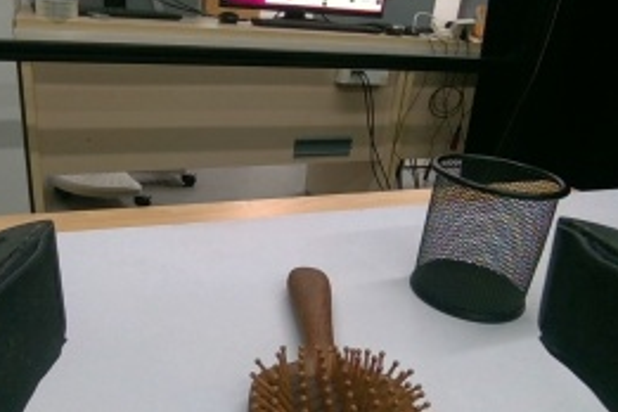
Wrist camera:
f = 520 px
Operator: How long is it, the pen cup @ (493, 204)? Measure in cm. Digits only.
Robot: 12.5
